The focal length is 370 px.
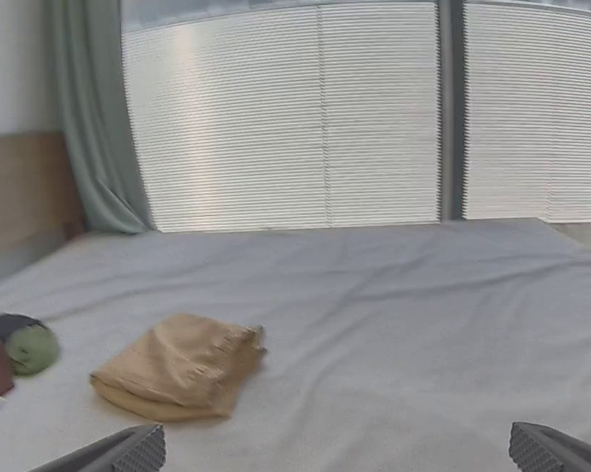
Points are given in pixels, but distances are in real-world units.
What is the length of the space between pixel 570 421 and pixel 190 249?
1.184m

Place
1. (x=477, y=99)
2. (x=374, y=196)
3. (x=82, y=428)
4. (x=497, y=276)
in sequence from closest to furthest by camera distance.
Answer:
(x=82, y=428) < (x=497, y=276) < (x=477, y=99) < (x=374, y=196)

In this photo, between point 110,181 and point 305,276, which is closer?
point 305,276

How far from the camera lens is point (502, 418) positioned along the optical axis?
40.8cm

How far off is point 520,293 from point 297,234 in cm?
81.6

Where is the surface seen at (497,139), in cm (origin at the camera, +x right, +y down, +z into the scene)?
(81.5, -40.0, 135.7)

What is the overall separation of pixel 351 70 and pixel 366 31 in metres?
0.178

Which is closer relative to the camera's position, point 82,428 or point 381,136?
point 82,428

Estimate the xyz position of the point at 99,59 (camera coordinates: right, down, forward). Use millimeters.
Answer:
(-805, -708, 1355)

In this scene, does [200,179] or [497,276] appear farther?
[200,179]

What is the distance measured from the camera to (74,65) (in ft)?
4.390

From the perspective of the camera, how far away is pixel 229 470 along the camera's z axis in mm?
395

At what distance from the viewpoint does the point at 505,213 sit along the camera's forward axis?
1.421m

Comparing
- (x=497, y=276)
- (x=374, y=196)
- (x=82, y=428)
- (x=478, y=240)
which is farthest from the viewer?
(x=374, y=196)

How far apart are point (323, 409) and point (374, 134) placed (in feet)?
4.124

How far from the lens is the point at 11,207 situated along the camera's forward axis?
1201 millimetres

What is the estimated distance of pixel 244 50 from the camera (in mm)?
1460

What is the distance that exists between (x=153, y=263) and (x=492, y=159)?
1.332 m

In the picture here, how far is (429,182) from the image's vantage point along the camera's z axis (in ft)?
5.056

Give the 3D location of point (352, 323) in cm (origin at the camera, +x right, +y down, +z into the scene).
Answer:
(11.0, 17.1, 71.2)

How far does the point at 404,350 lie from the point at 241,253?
717 mm

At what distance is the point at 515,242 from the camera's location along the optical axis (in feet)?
3.598

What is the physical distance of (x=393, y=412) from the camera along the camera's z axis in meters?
0.459
